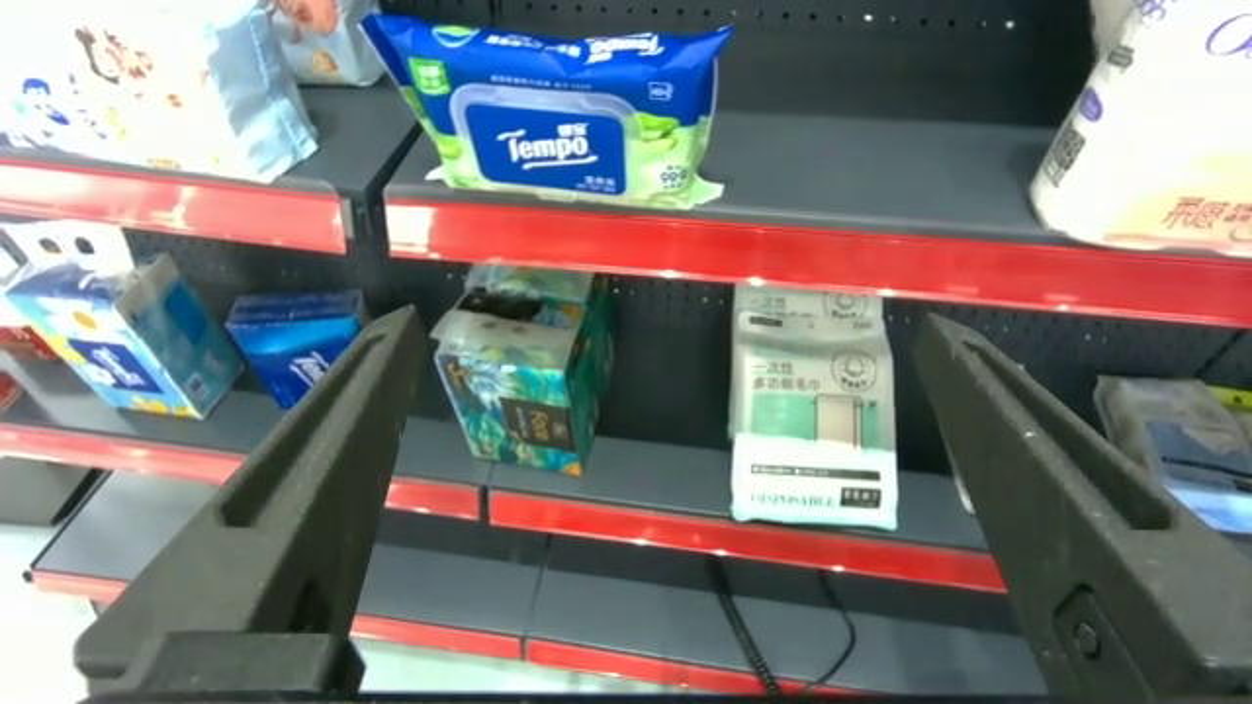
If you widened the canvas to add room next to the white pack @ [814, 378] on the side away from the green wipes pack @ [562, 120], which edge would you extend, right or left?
right

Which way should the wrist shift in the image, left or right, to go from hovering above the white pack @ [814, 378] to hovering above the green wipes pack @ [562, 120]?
left

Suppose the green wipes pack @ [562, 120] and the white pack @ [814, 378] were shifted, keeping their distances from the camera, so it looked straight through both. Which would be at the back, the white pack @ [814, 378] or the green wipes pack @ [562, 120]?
the white pack

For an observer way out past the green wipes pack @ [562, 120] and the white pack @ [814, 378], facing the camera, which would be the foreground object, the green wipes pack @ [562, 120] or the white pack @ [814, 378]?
the white pack

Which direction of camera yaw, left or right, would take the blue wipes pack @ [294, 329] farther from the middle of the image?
right

